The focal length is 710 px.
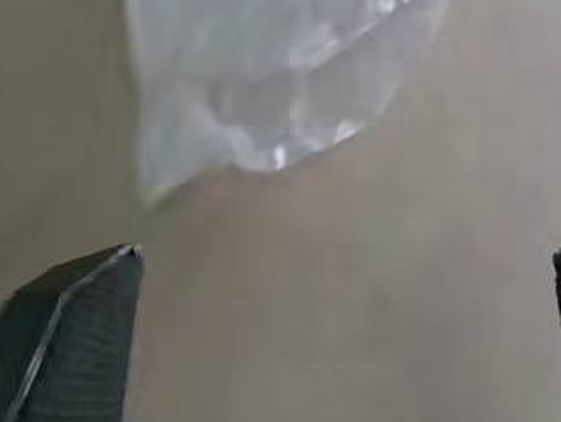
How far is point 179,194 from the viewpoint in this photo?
15.5 cm

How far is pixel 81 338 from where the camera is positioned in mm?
76

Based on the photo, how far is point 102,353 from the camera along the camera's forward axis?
0.084m

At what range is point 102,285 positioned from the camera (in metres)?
0.084
